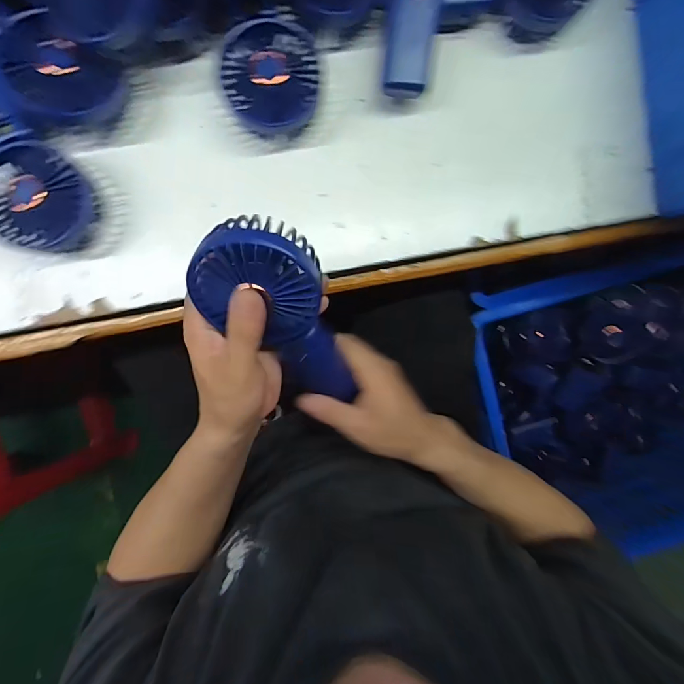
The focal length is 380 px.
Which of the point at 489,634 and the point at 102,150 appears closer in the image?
the point at 489,634

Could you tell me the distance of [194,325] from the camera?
0.269m

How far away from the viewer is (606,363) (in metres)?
0.611

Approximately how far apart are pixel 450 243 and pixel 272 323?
0.685 feet

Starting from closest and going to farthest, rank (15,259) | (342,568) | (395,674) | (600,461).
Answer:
(395,674)
(342,568)
(15,259)
(600,461)

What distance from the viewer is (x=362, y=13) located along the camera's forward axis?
33.2 cm

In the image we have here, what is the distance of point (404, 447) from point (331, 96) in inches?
12.84

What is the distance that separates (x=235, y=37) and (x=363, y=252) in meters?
0.204

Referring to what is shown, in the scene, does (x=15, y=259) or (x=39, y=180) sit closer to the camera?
(x=39, y=180)

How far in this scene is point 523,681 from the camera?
20.4 centimetres

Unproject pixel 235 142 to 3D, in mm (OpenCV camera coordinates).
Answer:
(-97, -181, 346)

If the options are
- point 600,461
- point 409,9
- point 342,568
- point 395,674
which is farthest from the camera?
point 600,461

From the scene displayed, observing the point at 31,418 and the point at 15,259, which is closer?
the point at 15,259

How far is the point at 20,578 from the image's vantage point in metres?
1.906

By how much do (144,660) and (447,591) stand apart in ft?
0.643

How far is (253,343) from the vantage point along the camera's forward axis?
0.250 metres

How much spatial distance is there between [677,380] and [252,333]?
891 mm

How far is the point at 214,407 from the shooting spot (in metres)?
0.272

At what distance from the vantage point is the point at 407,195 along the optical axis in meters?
0.375

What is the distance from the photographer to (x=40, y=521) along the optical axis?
6.314 ft

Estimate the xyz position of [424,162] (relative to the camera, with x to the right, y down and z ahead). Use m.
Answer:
(0.082, -0.178, 0.376)

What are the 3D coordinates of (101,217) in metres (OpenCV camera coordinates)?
(-0.221, -0.114, 0.349)

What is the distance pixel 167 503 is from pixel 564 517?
1.217 feet
